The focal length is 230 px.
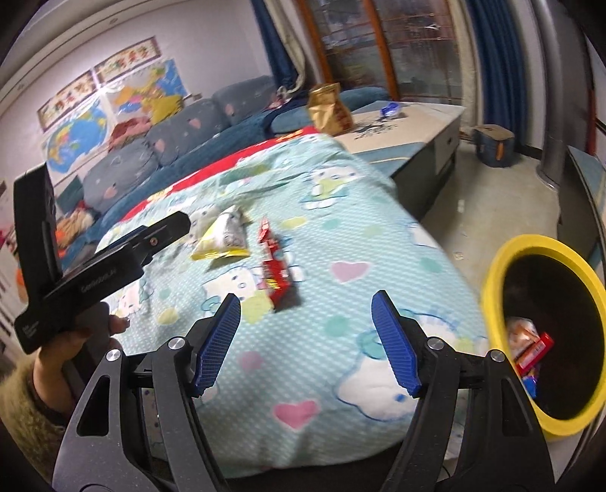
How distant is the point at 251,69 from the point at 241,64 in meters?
0.174

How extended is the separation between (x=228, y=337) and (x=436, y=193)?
127.9 cm

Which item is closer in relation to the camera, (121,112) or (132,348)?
(132,348)

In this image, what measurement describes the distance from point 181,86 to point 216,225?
10.013ft

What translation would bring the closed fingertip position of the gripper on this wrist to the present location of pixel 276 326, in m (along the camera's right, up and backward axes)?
(-0.023, -0.036, -0.061)

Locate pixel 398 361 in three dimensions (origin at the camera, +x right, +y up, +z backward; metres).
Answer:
(0.037, -0.046, -0.076)

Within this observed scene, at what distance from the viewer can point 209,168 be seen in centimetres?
69.5

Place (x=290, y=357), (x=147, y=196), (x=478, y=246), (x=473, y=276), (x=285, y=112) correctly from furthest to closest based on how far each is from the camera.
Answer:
(x=285, y=112) → (x=147, y=196) → (x=478, y=246) → (x=473, y=276) → (x=290, y=357)

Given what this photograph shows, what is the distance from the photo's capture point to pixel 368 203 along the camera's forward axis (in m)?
0.277

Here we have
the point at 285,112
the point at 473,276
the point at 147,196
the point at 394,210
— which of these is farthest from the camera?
the point at 285,112

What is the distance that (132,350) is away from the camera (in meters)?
0.201

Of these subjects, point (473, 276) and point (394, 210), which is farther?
point (473, 276)

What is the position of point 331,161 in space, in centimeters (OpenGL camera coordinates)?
(5.1, 14.0, -39.3)

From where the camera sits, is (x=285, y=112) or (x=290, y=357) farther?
(x=285, y=112)

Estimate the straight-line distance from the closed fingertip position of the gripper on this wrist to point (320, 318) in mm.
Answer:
62

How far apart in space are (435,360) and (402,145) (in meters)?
0.850

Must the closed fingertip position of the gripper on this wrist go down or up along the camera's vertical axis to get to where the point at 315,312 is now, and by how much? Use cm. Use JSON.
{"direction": "down", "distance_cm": 2.3}

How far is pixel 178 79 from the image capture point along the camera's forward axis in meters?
2.110

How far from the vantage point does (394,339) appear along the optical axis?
0.271 ft

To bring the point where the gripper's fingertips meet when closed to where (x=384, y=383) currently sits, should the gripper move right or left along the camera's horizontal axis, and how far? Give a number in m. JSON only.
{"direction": "right", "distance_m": 0.054}

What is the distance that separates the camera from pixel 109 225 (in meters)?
1.466

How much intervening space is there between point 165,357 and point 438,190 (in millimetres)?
1340

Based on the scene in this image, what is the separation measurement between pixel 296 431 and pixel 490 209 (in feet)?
4.312

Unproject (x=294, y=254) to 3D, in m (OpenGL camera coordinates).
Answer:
(-0.008, -0.014, -0.244)

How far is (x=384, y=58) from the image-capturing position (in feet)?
5.460

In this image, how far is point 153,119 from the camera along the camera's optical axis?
2071mm

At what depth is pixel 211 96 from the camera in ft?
7.970
